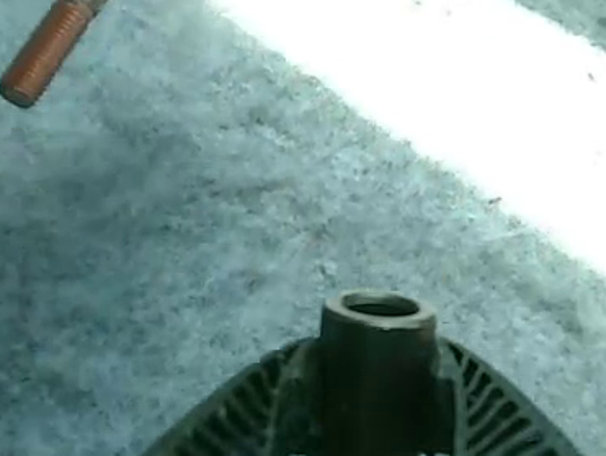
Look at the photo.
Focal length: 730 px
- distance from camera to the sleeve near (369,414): 11.8cm
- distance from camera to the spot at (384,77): 25.8cm
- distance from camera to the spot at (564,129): 24.7cm
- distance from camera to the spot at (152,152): 24.1cm
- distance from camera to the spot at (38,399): 20.1cm
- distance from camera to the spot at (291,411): 11.1cm
